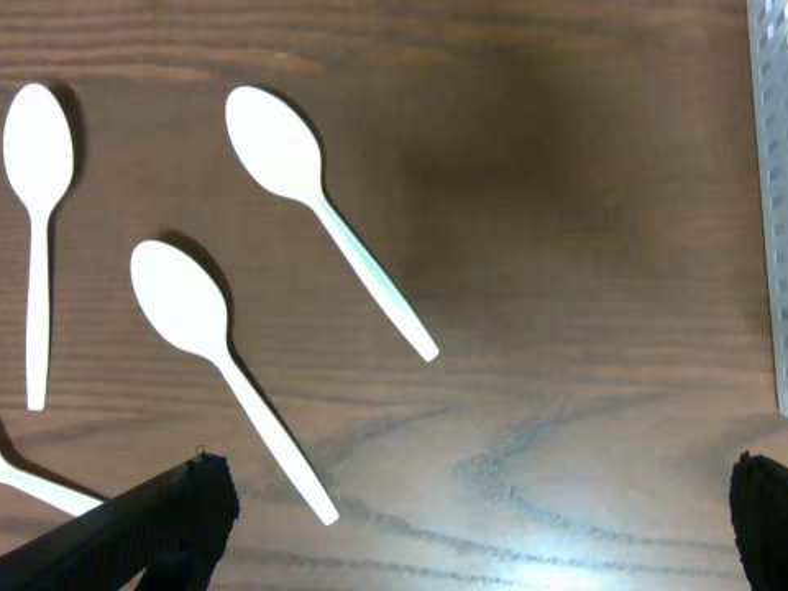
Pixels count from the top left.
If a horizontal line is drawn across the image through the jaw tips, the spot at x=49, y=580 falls below it.
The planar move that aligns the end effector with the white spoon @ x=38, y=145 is 23.5 cm left and 2.0 cm up.
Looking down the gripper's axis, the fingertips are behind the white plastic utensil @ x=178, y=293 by 17.9 cm.
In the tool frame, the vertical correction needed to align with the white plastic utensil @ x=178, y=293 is 4.8 cm down.
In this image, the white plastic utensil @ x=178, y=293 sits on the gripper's left.
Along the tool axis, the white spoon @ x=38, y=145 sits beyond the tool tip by 21.9 cm.
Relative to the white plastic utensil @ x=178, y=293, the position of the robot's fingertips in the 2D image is lower.
